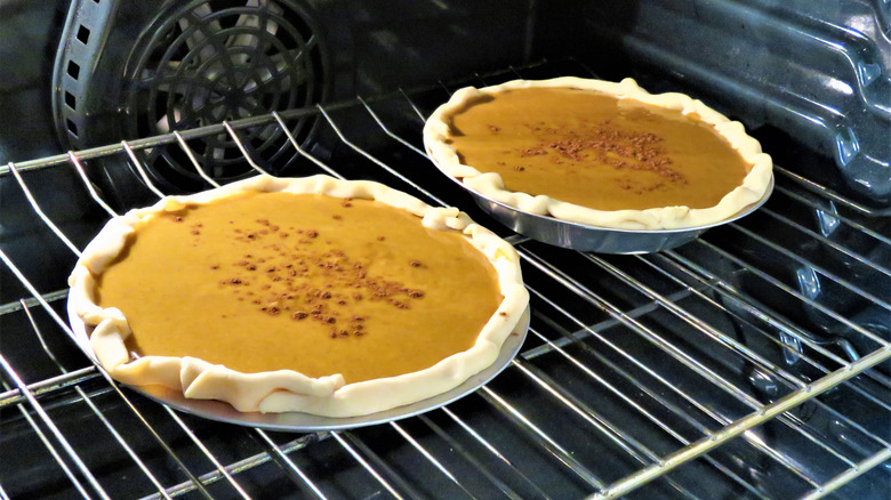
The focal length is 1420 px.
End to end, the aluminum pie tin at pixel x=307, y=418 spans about 21cm.
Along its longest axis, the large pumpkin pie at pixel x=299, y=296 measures 25cm.
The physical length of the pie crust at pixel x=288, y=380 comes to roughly 23cm.
